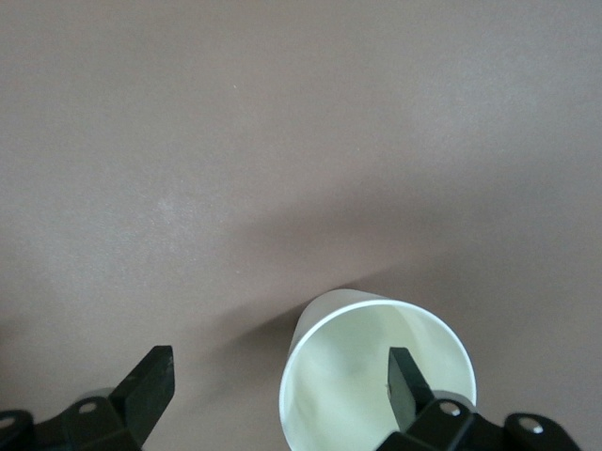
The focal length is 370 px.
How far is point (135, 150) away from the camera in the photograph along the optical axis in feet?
0.70

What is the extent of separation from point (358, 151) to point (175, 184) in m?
0.11

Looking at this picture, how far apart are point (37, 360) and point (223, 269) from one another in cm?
12.0

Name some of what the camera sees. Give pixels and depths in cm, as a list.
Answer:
- cup [348, 396]: 20.8 cm

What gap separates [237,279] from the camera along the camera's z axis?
21.8 cm

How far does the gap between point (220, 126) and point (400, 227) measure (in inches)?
4.90

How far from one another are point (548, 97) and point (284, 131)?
0.557 feet

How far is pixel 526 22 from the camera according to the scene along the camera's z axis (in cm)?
22.9

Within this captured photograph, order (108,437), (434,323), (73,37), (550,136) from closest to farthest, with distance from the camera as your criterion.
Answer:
1. (108,437)
2. (434,323)
3. (73,37)
4. (550,136)

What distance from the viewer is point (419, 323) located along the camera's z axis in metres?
0.18

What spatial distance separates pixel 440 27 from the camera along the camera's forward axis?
0.23m

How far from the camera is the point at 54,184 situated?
0.688 feet

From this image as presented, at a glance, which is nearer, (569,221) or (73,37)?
(73,37)

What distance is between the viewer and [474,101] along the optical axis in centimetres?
22.7

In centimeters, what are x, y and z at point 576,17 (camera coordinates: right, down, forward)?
(17.3, -13.5, 23.1)

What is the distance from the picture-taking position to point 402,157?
0.22 metres

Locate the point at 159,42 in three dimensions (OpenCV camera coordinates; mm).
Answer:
(-85, -110, 213)

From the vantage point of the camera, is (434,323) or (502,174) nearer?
(434,323)
